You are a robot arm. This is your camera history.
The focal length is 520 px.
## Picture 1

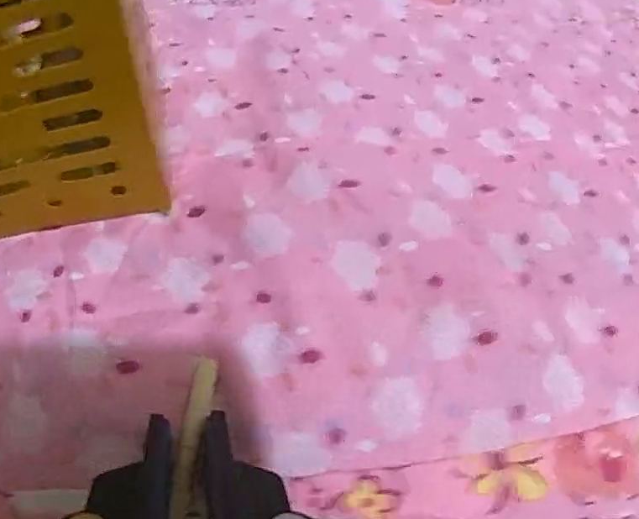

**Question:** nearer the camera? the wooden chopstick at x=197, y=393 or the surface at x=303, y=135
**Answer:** Looks like the wooden chopstick at x=197, y=393.

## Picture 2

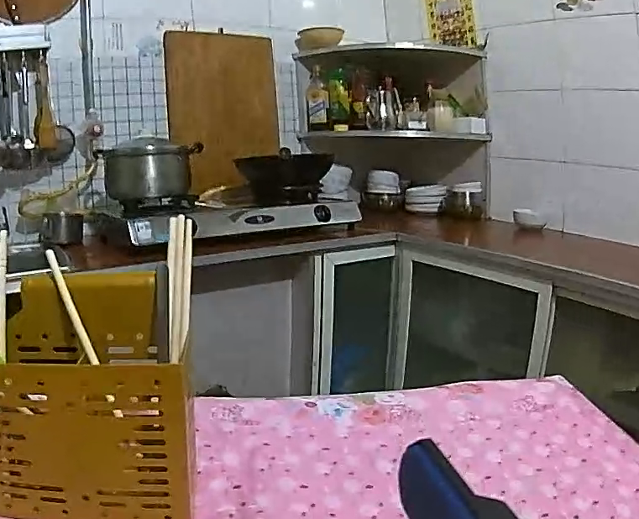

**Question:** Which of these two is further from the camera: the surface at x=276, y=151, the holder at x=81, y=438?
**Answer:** The surface at x=276, y=151 lies farther out.

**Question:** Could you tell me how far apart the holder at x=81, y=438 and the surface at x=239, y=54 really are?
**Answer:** approx 1.732 m

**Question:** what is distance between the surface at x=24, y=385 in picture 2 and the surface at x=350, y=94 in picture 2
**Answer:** My estimate is 1.801 m.

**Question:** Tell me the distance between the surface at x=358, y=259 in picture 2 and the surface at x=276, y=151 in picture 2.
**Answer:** roughly 0.646 m

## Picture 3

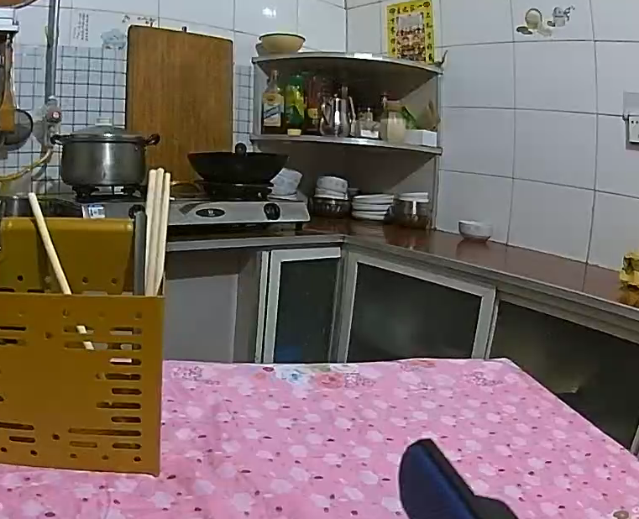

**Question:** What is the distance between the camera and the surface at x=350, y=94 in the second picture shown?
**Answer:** The depth is 1.903 m.

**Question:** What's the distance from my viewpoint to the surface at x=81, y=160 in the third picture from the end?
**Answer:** It's roughly 0.144 m from the lens.

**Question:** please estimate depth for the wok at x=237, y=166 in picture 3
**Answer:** Looks like 1.535 m.

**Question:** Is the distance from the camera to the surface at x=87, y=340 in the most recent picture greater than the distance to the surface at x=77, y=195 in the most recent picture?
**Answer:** no

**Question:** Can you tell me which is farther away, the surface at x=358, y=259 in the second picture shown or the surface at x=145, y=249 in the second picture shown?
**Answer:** The surface at x=358, y=259 in the second picture shown is more distant.

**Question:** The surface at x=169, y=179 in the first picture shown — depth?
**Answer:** 0.172 m, roughly.

